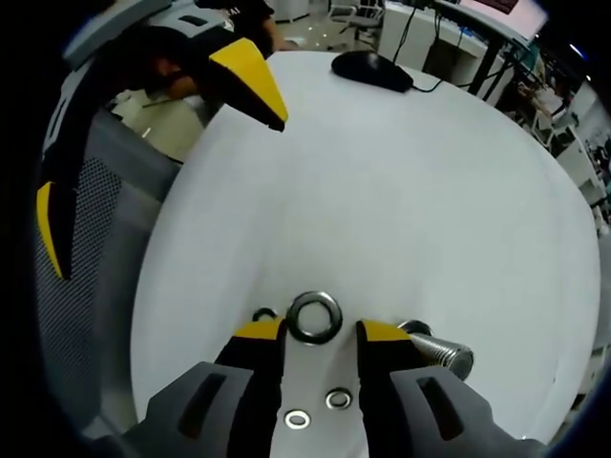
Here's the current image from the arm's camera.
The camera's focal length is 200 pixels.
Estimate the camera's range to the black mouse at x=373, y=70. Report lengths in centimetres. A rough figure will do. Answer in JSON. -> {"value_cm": 18}
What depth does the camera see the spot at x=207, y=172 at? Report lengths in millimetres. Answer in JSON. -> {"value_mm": 165}
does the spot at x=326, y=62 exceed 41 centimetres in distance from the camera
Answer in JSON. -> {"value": false}
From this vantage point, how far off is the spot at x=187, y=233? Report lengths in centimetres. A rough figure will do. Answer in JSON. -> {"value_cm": 15}
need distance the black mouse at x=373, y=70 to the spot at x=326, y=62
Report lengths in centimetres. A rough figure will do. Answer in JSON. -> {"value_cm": 9}
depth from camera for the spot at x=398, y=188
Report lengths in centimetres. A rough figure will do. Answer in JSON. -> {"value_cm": 15}
